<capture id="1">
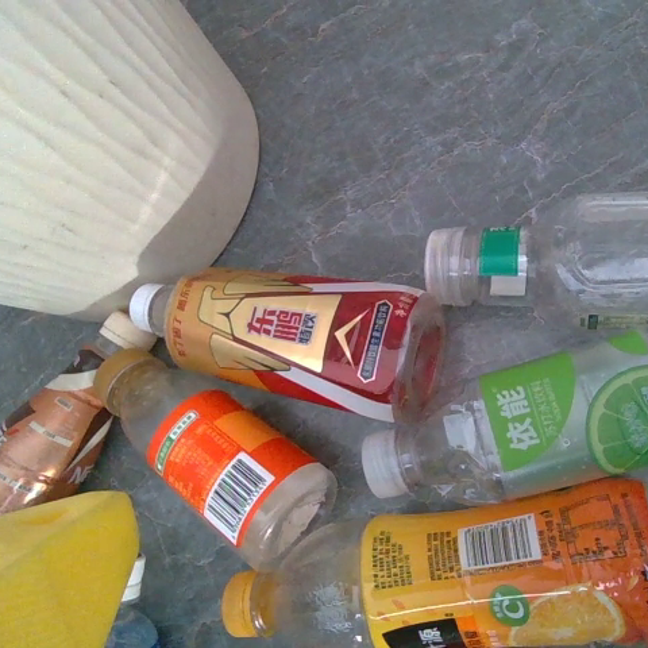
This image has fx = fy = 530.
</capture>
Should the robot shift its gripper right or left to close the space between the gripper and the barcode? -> right
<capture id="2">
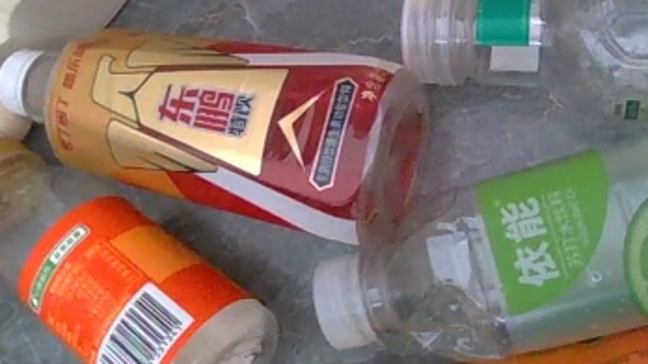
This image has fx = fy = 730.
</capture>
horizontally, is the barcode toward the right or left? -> left
